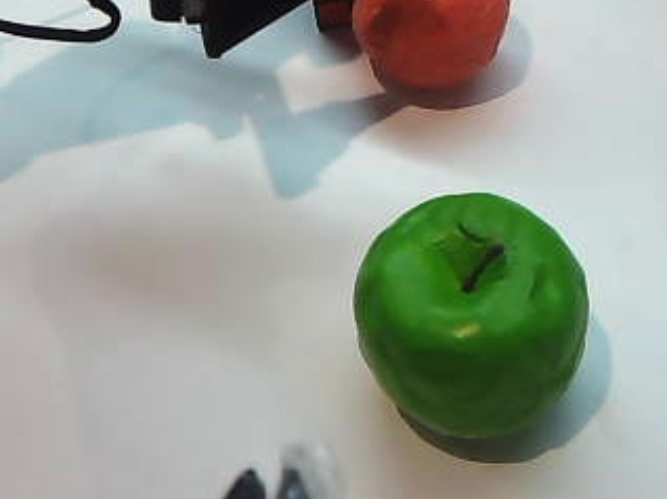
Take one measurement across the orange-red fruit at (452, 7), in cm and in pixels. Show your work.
Actual span ≈ 7.1 cm
Edges: (353, 7), (508, 7)
Apparent span = 508 - 353 = 155 px
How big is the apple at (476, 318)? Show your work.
Actual span ≈ 7.9 cm
Edges: (392, 222), (551, 404)
Apparent span = sqrt((551 - 392)^2 + (404 - 222)^2) = 242 px
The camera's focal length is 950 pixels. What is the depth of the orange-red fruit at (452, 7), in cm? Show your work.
Distance = focal length * actual span / apparent span = 950 * 7.1 / 155 = 43.5 cm
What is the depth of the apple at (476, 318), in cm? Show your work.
Distance = focal length * actual span / apparent span = 950 * 7.9 / 242 = 31.0 cm
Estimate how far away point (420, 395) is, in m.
0.311
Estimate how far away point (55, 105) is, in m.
0.479
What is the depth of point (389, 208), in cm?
41.8
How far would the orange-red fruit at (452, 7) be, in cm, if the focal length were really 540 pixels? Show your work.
Distance = focal length * actual span / apparent span = 540 * 7.1 / 155 = 24.7 cm
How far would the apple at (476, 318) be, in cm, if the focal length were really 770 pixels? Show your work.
Distance = focal length * actual span / apparent span = 770 * 7.9 / 242 = 25.1 cm
